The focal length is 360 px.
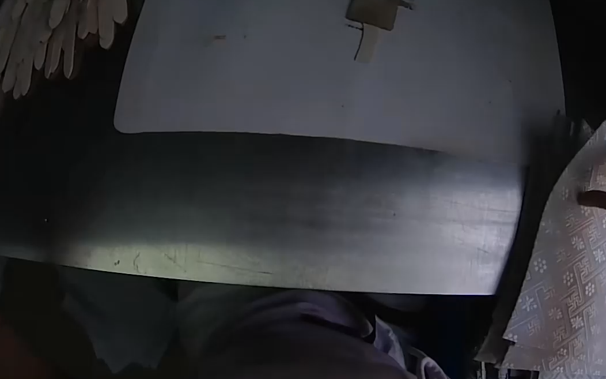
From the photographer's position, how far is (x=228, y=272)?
329mm

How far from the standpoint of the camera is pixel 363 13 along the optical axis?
0.35 metres

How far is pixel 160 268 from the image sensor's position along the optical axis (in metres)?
0.33

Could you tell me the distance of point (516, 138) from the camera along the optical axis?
0.34 meters

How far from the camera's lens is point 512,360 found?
1.002 ft

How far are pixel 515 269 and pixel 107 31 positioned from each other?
1.759ft

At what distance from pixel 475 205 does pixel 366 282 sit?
0.14m

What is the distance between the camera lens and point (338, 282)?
32.5 centimetres

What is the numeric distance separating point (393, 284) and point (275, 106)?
205 mm

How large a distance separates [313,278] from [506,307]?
0.21 metres

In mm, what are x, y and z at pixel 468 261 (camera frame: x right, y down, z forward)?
(169, 71, 330)

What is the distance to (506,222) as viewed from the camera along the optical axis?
33.5 centimetres

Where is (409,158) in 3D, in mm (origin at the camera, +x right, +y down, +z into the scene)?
(103, -32, 337)

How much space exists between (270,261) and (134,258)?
143mm

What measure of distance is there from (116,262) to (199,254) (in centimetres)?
9.6

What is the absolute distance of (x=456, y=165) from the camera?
0.34 m

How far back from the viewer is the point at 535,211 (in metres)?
0.33

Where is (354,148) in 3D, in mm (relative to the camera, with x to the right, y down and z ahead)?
(49, -39, 334)
